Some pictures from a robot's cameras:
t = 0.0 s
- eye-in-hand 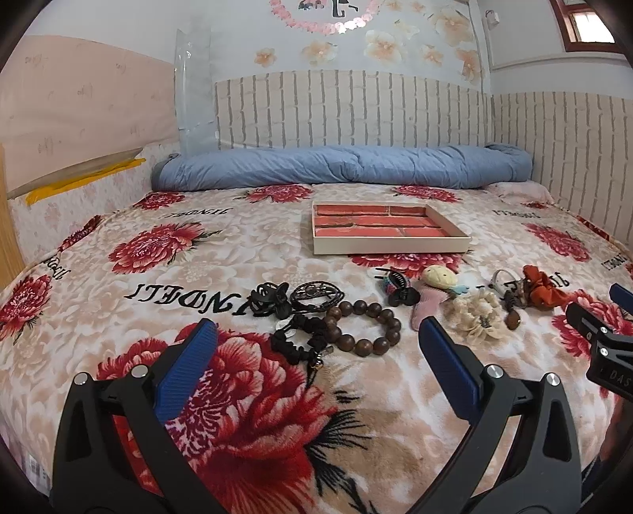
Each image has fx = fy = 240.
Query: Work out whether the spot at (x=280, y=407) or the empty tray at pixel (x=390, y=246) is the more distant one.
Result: The empty tray at pixel (x=390, y=246), I'd say.
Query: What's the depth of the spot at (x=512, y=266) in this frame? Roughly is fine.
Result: It's 38 centimeters away.
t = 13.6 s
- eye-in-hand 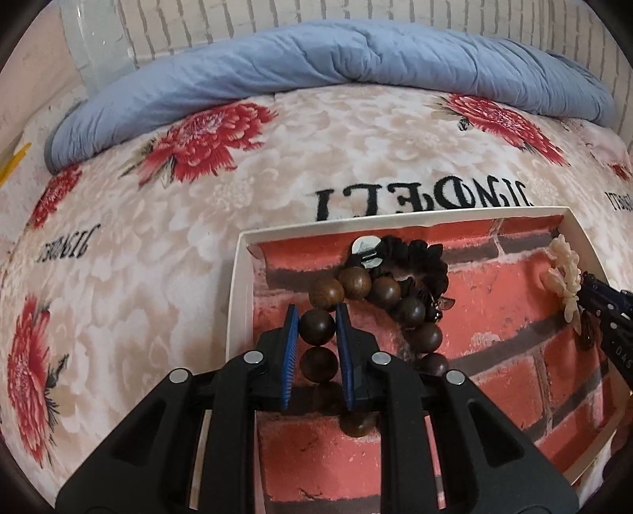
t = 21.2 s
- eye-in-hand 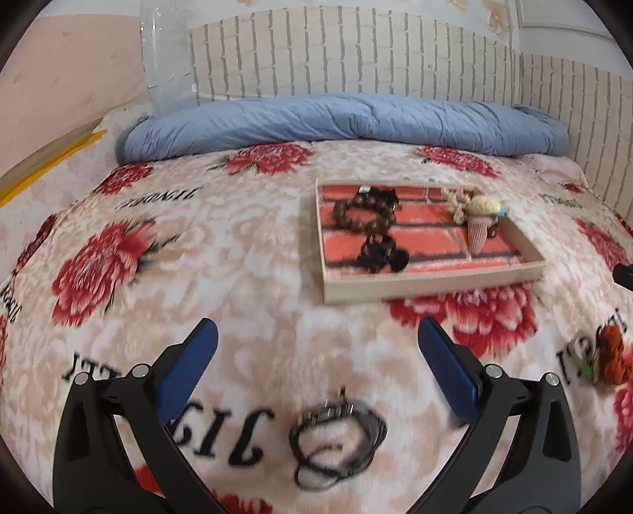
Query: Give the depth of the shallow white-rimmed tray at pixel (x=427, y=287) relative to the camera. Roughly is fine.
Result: 24 centimeters.
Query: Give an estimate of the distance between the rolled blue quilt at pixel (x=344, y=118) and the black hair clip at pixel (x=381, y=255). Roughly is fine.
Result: Just about 61 centimeters.
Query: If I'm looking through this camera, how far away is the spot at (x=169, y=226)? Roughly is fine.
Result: That's 37 centimeters.
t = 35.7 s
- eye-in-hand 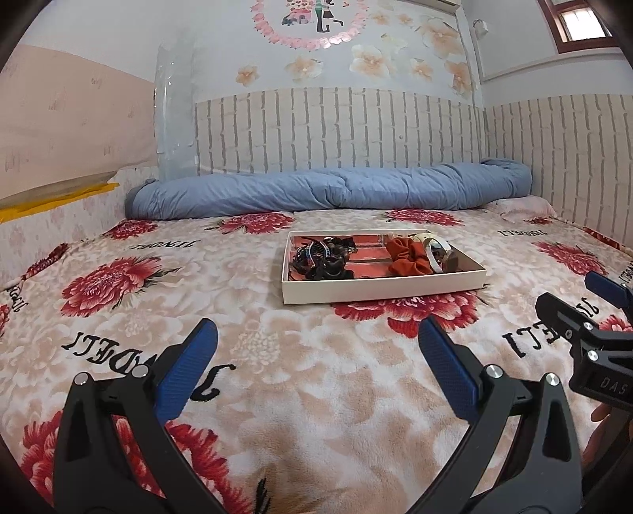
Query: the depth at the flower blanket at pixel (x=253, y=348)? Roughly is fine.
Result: It's about 25 centimeters away.
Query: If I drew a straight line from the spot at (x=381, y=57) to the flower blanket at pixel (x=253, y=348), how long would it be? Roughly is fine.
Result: Straight line: 155 centimeters.
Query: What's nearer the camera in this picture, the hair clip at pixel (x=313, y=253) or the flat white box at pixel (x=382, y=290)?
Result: The flat white box is closer to the camera.
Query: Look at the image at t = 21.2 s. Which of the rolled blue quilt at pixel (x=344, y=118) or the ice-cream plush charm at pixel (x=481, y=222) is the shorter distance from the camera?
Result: It's the ice-cream plush charm.
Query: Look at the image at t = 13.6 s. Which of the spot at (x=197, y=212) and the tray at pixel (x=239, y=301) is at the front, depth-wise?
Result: Looks like the tray at pixel (x=239, y=301).
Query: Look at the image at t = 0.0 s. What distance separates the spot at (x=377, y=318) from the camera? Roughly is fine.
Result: Roughly 30 centimeters from the viewpoint.
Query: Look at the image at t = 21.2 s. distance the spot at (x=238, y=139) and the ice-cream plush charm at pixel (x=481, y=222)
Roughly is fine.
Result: I get 72 centimeters.
